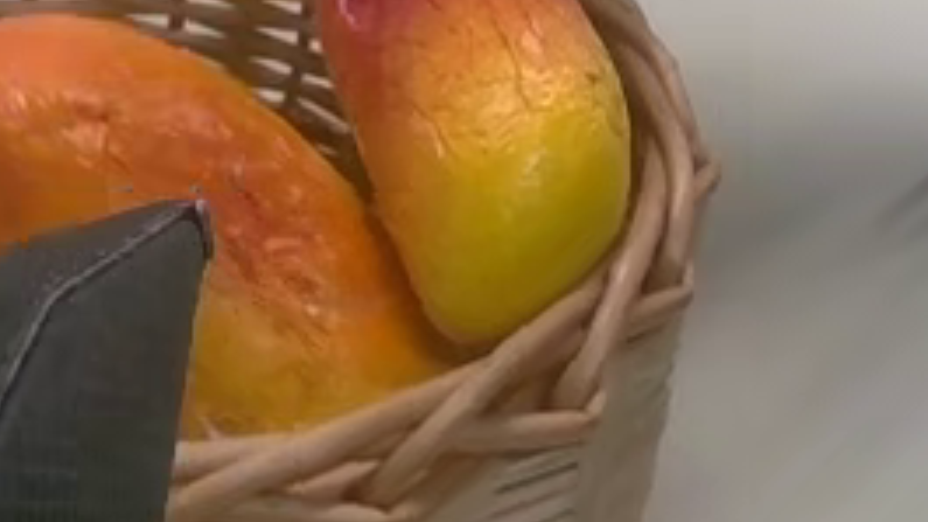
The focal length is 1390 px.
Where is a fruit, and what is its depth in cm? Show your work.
Location: (474, 75)
Edges: (362, 147), (596, 35)
Span in the image = sqrt((596 - 362)**2 + (147 - 35)**2) = 259 px
True span ~ 4.4 cm
Distance = focal length * true span / span in the image = 1390 * 4.4 / 259 = 23.6 cm
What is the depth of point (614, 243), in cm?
21.4
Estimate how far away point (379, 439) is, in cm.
16.3
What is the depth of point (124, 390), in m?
0.083
